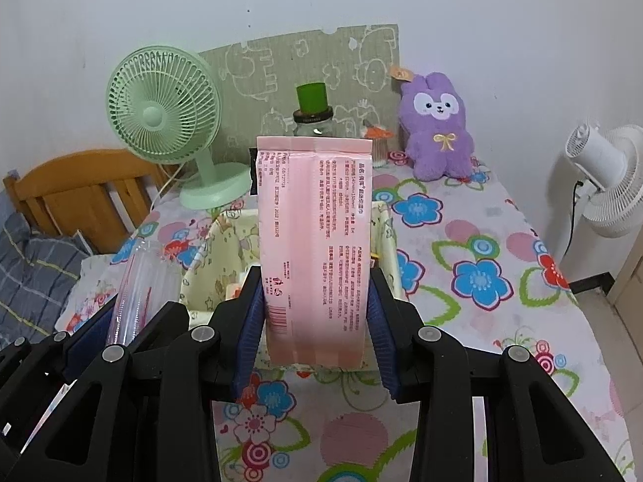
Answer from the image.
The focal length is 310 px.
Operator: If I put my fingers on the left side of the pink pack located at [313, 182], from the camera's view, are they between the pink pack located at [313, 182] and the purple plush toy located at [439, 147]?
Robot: No
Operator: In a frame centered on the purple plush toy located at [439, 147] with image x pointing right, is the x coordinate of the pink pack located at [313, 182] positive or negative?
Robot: Negative
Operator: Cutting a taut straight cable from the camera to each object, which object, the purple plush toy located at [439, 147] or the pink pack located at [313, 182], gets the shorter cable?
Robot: The pink pack
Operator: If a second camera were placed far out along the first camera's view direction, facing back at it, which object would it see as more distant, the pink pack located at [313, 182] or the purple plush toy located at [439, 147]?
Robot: The pink pack
